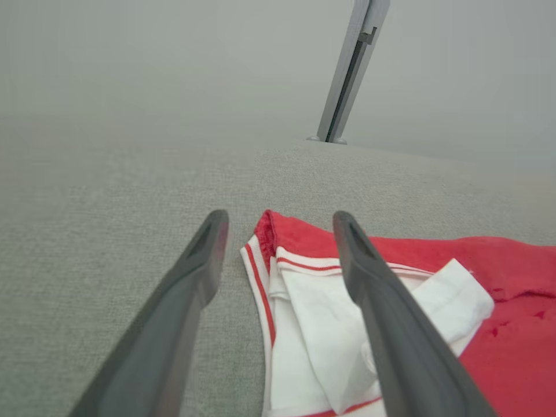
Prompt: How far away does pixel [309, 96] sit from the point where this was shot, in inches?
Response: 26.0 inches

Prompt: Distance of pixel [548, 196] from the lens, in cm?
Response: 39.8 centimetres

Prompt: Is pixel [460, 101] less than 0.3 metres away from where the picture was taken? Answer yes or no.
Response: no

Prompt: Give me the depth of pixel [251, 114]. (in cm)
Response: 67.6 centimetres

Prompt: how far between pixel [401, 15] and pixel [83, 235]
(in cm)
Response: 69.1 centimetres

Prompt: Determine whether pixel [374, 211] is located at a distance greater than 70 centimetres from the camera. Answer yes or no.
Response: no

